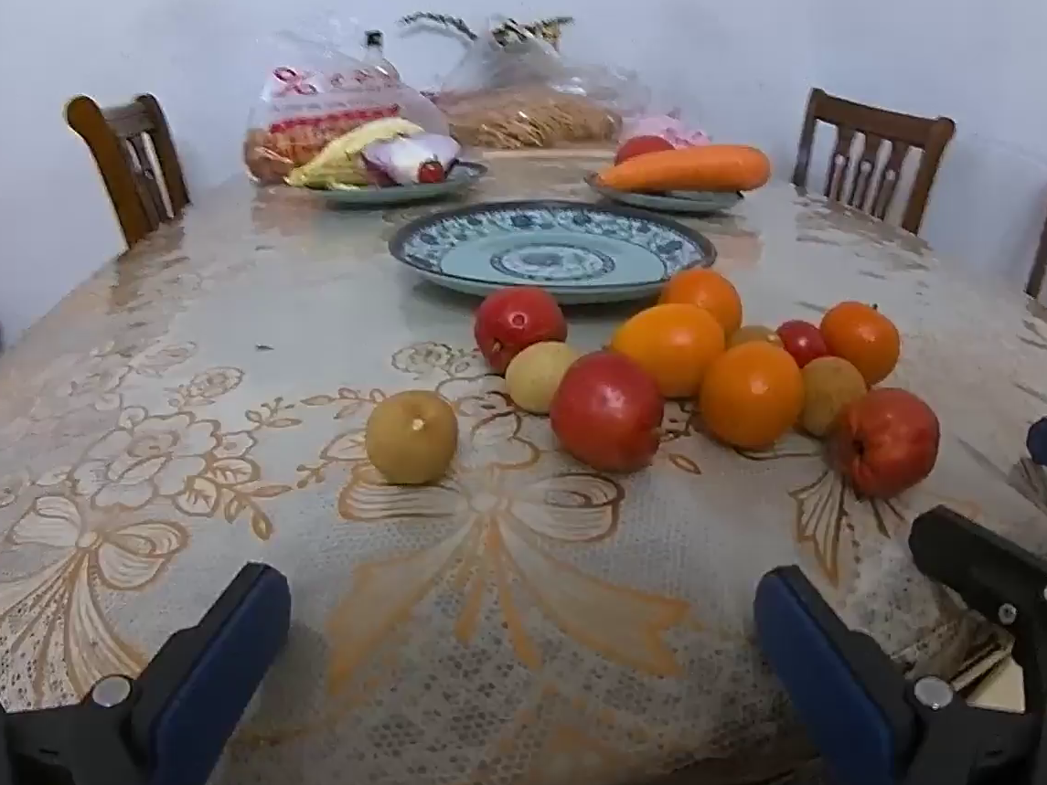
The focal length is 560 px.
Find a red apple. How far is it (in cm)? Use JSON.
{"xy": [606, 412], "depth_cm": 14.0}
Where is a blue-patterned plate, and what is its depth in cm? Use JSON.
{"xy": [576, 251], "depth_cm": 31.3}
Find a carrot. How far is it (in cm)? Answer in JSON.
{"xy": [698, 169], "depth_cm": 42.7}
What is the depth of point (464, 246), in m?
0.320
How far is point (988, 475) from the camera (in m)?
0.149
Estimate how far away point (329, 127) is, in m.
0.600
